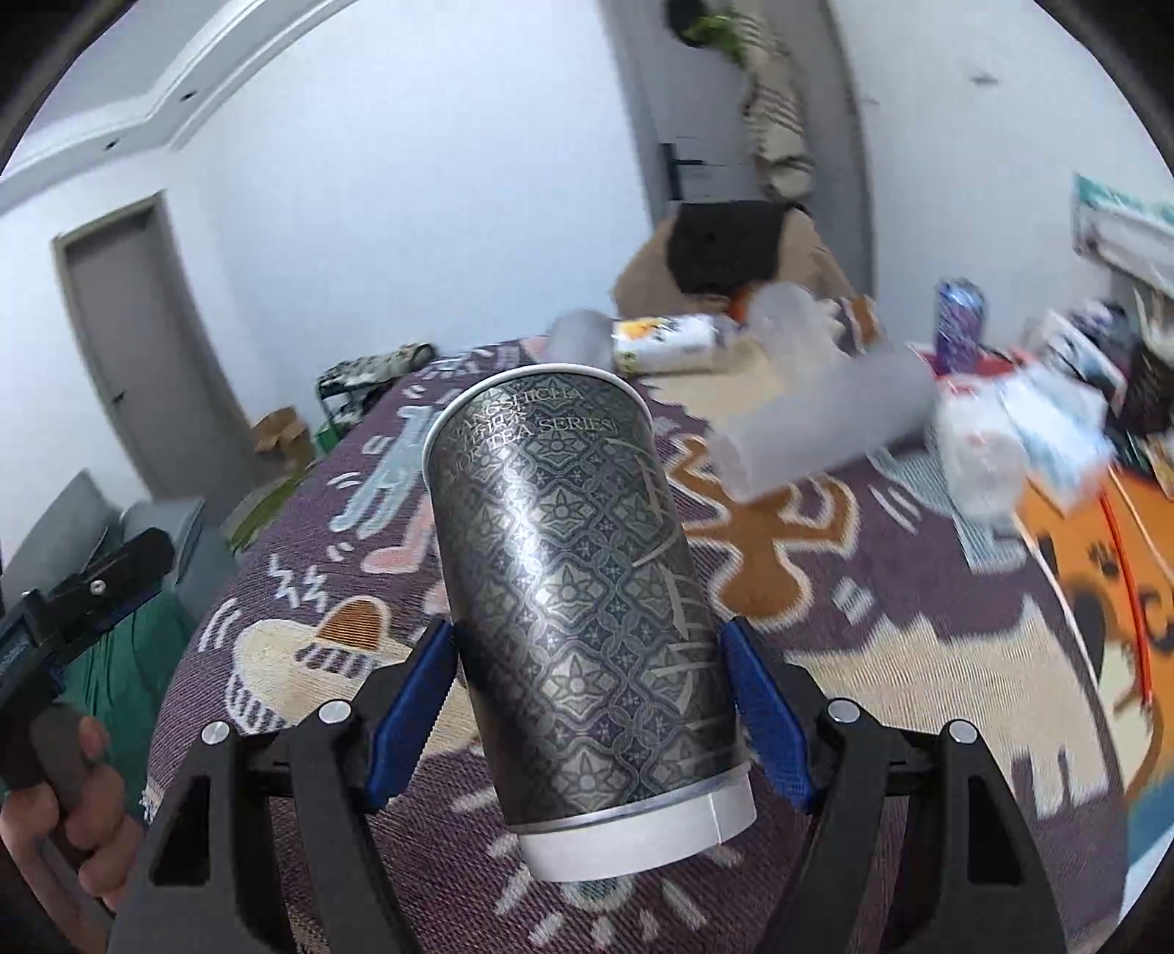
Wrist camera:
**Question:** So in this shot, is the patterned cloth near (919, 614) right or left of the cup?
**Answer:** Right.

**Question:** depth check: moving the patterned cloth near (919, 614) to the cup, does it go closer to the camera or farther from it?
**Answer:** Closer.

**Question:** Would the cup turn out narrow enough for fingers spreading to 10 cm? Answer yes or no.
**Answer:** Yes.

